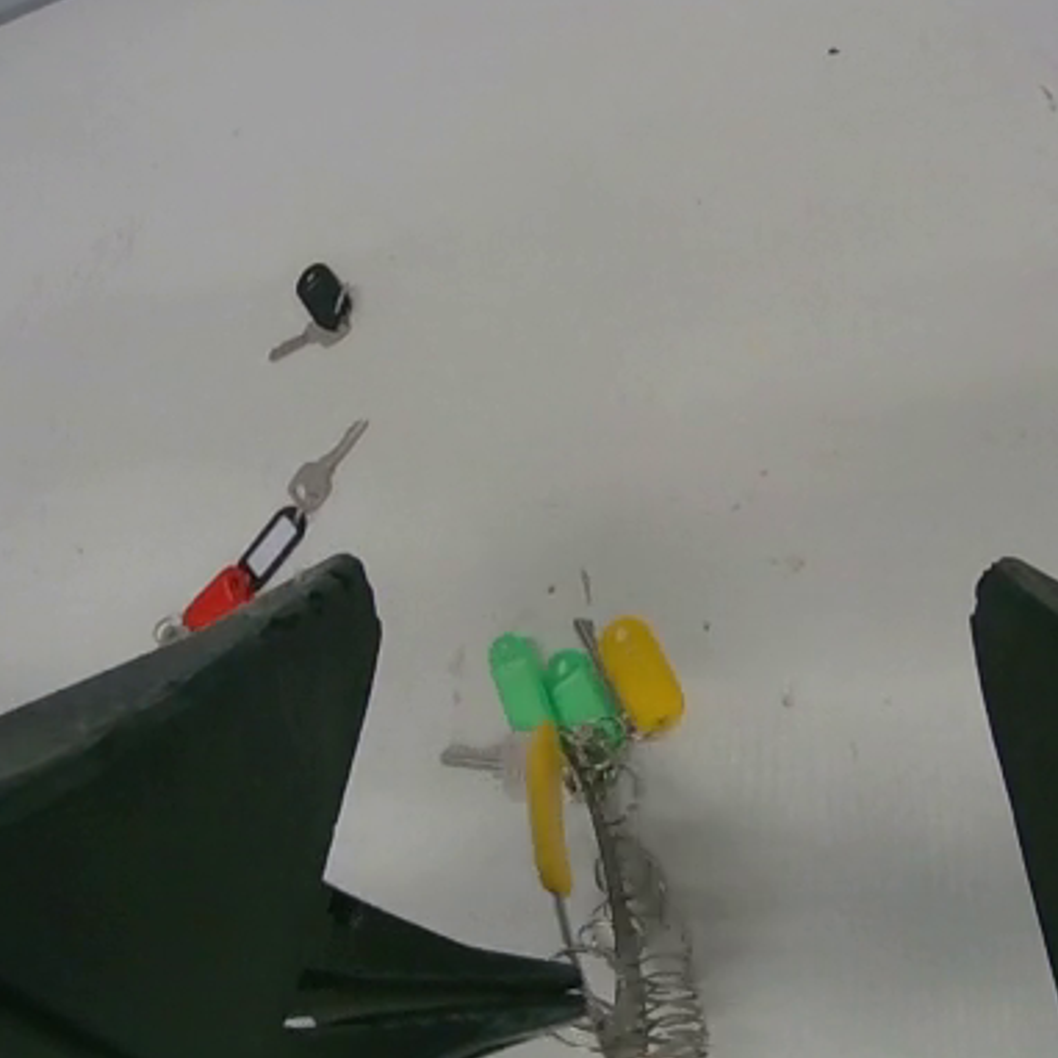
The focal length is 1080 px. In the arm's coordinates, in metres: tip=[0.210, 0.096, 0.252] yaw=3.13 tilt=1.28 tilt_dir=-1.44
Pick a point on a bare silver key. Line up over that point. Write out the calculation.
Bare silver key: at (314, 477)
Where the gripper would land: (984, 748)
Error right in the image: about -0.304 m
Error up in the image: about 0.138 m
Image right, in the arm's axes = (cos(yaw), sin(yaw)) = (cos(3.13), sin(3.13)) = (-1.000, 0.012)
Image up, in the arm's axes = (-sin(yaw), cos(yaw)) = (-0.012, -1.000)
Move = error right * image right + error up * image up = -0.304 * (-1.000, 0.012) + 0.138 * (-0.012, -1.000) = (0.302, -0.142) m
Target = tip + move = (0.210, 0.096) + (0.302, -0.142) = (0.512, -0.046) m
Length of the move = sqrt(0.302^2 + (-0.142)^2) = 0.334 m
Lined up before moving (within 0.02 m)? 0.334 >= 0.02, so no
